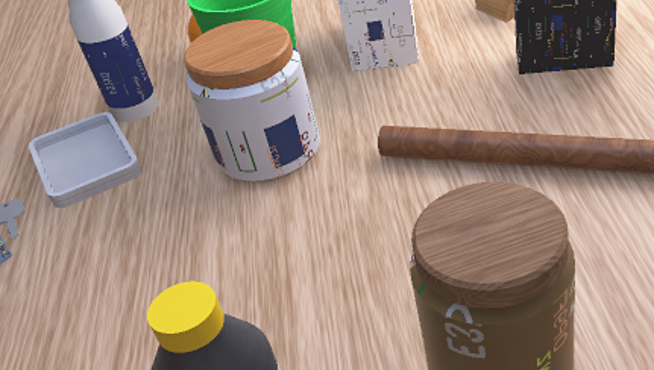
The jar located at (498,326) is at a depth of 32.1 centimetres.
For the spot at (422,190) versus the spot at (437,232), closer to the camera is the spot at (437,232).
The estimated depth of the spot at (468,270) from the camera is 32.0 centimetres.
